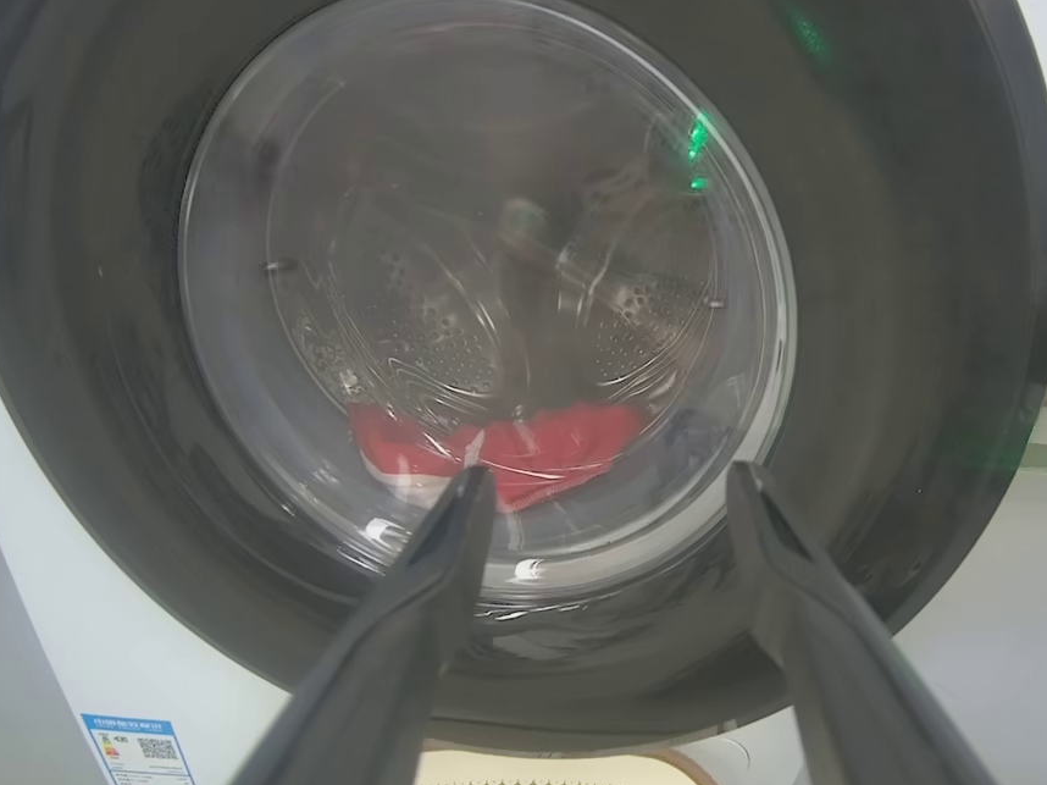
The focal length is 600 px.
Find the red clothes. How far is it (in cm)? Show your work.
Position in the image: (526, 441)
Opposite edges: (366, 459), (618, 455)
Span in the image = sqrt((618 - 366)^2 + (459 - 455)^2) = 252 px
Real span ≈ 16.3 cm
Depth = focal length * real span / span in the image = 600 * 16.3 / 252 = 38.8 cm
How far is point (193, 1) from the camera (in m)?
0.220
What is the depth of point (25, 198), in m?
0.231
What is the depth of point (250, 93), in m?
0.260
